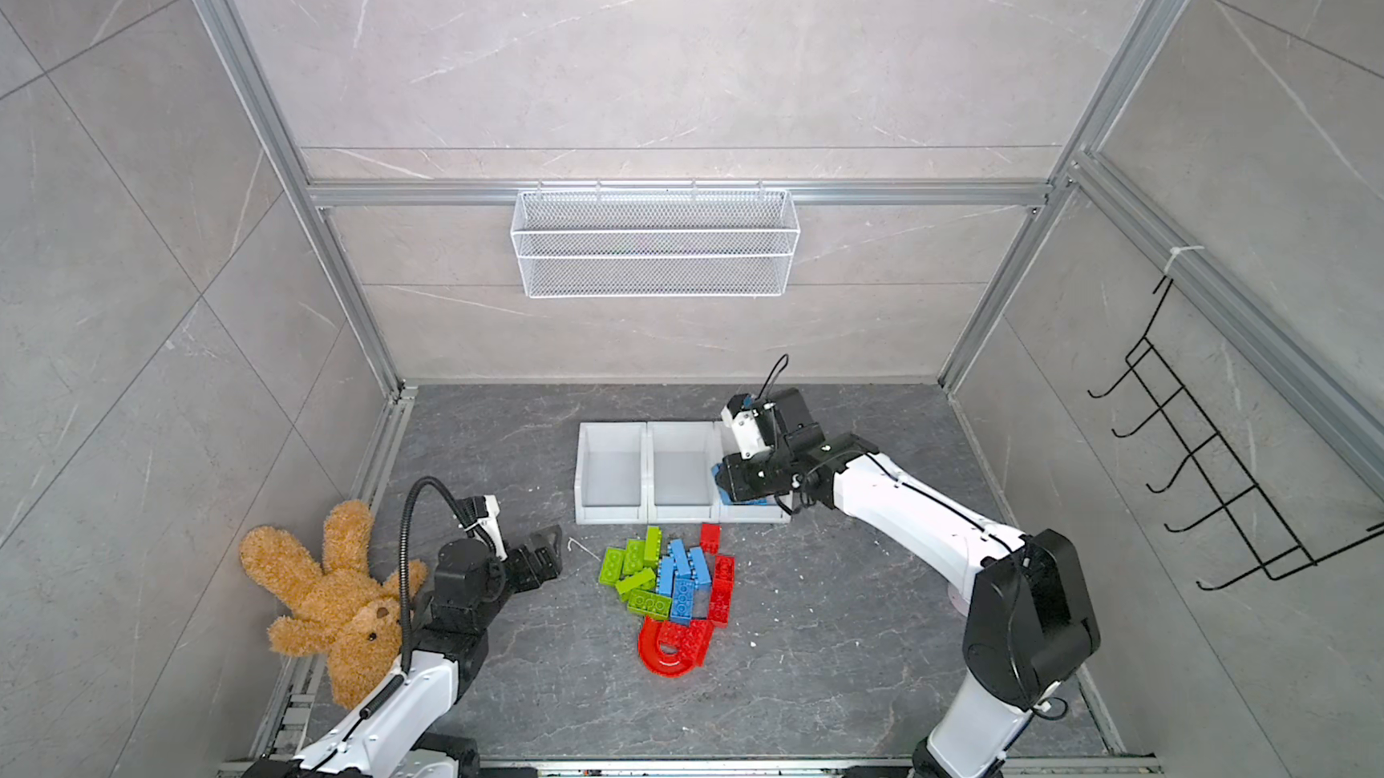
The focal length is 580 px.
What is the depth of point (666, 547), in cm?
96.0
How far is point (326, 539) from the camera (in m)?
0.911
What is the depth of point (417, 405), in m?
1.203
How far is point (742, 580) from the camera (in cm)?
94.9
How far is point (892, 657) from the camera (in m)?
0.871
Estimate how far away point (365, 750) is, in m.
0.466
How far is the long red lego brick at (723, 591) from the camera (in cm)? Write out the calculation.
Opposite edges: (720, 628), (726, 554)
Physical size ~ 11.7 cm
Size in pixels = sqrt((726 - 720)**2 + (628 - 554)**2) = 74 px
Depth = focal length * physical size / size in pixels = 580 * 11.7 / 74 = 91.7 cm
